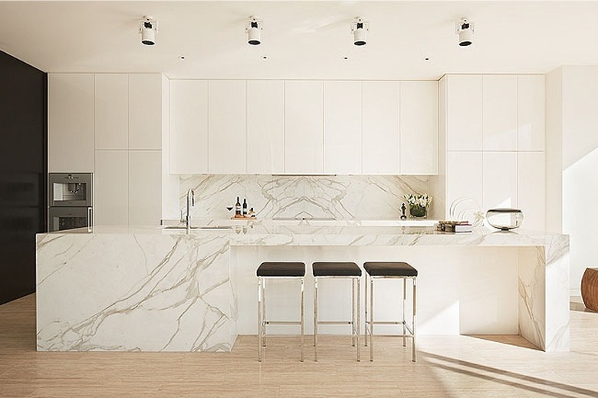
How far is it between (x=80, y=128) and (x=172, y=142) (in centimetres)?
104

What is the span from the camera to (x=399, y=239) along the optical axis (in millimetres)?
3844

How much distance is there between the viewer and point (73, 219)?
6320 mm

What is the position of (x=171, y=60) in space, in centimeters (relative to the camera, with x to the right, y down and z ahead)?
(-133, -144, 567)

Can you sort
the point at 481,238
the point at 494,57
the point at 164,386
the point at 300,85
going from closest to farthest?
the point at 164,386 < the point at 481,238 < the point at 494,57 < the point at 300,85

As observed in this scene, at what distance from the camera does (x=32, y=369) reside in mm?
3598

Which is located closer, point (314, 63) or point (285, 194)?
point (314, 63)

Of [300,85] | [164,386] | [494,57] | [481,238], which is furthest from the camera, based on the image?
[300,85]

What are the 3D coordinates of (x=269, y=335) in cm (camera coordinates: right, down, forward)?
(-23, 108, 430)

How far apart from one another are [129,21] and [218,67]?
1613 mm

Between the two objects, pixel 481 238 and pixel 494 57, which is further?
pixel 494 57

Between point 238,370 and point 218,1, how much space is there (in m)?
2.61

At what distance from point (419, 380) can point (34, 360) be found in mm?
2614

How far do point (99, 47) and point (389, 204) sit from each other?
12.8 feet

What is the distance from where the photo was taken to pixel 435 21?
4.42m

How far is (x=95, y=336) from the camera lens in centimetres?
404

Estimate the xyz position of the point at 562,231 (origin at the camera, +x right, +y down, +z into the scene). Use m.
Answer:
(2.91, 0.36, 6.03)

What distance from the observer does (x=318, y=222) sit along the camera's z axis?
628 centimetres

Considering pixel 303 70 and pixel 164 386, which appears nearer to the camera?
pixel 164 386

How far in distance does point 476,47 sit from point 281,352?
3339 millimetres

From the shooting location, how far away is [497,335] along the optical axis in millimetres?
4395

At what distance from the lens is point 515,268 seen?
4.37 meters

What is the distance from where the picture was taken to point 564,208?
602 centimetres
